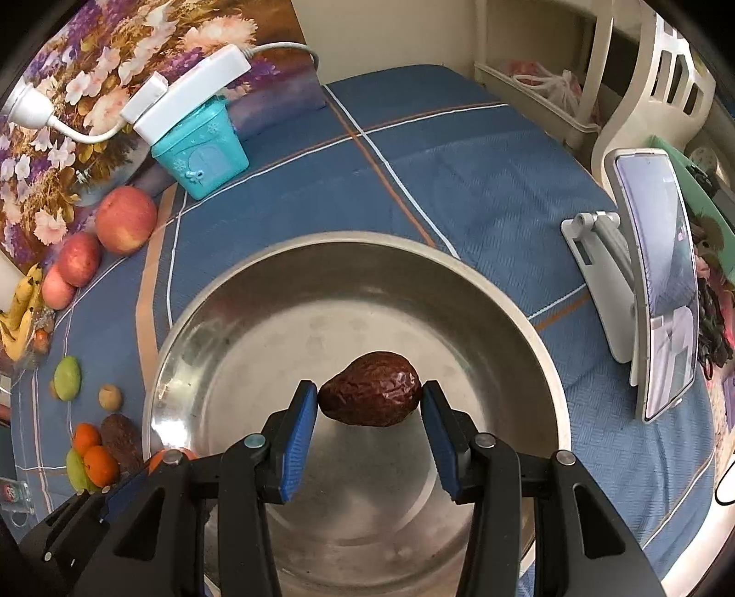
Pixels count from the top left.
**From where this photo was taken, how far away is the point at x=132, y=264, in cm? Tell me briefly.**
22.1 cm, roughly.

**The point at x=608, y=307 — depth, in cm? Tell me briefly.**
About 13.6 cm from the camera.

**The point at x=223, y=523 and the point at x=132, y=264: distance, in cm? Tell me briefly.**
I'd say 30.0 cm.

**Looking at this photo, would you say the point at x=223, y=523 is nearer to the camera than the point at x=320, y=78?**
Yes.

